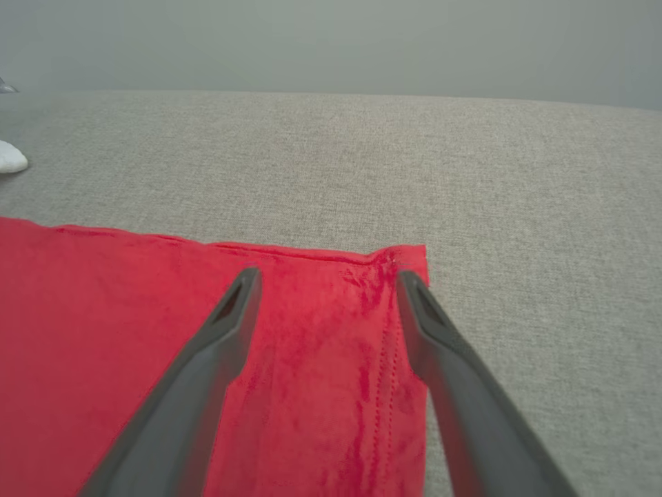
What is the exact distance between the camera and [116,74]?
1.801 feet

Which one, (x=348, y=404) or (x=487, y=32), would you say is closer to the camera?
(x=348, y=404)

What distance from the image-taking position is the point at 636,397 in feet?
0.43

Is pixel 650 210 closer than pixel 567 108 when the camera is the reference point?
Yes

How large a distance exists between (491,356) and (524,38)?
1.405 feet

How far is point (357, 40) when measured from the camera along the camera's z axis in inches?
17.36

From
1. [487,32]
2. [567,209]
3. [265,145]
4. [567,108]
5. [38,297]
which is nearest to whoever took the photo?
[38,297]

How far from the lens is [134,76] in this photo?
54.8cm

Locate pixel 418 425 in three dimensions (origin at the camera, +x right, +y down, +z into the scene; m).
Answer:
(0.032, 0.064, 0.124)

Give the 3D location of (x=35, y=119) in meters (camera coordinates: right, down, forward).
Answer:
(-0.265, -0.116, 0.282)

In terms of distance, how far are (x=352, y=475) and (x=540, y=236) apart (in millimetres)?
149

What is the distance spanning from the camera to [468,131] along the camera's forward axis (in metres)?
0.25

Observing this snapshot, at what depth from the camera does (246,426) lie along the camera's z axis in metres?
0.13

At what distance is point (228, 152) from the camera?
23.5 centimetres

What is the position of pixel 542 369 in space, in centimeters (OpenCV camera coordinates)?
(8.6, 4.9, 14.0)

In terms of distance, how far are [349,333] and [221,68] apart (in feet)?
1.66

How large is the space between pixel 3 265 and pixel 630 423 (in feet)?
1.00

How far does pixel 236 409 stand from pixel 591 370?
14.3 centimetres

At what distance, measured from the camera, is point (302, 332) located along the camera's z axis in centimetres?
14.7

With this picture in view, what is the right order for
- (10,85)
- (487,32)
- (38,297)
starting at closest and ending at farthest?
(38,297) → (487,32) → (10,85)

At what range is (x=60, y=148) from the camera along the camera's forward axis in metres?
0.25

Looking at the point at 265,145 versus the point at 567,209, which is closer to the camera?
the point at 567,209

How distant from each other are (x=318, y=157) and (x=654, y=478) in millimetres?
219
